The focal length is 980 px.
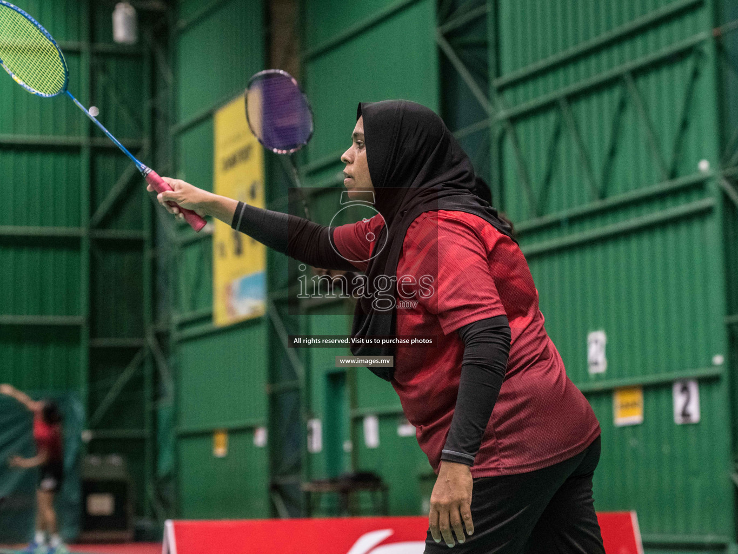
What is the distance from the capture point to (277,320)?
15577 millimetres

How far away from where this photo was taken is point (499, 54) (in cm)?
1158

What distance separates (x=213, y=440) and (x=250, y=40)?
275 inches

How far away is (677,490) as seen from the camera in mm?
8948

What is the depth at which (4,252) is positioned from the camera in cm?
1853

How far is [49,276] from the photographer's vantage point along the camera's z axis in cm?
1893

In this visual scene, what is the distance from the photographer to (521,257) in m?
2.50

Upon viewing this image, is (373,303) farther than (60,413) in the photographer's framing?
No

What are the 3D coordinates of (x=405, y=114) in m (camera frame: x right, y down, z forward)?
(0.09, -0.41, 2.47)

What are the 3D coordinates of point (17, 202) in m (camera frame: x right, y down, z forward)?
(-6.76, -1.43, 18.75)

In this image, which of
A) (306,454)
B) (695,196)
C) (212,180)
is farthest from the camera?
(212,180)

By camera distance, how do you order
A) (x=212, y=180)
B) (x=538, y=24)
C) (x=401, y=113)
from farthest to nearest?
(x=212, y=180) → (x=538, y=24) → (x=401, y=113)

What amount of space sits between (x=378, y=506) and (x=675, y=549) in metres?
4.57

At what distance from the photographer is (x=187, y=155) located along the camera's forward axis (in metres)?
18.8

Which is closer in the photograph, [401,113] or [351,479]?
[401,113]

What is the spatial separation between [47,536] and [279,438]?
3.75 m

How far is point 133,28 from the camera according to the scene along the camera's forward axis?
17.5m

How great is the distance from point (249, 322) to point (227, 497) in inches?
120

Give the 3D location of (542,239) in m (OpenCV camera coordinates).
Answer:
(1.90, -0.40, 10.68)

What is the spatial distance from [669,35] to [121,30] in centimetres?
1101

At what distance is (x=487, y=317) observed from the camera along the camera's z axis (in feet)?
7.39

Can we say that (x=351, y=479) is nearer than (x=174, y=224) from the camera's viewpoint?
Yes

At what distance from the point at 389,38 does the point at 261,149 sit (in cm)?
342
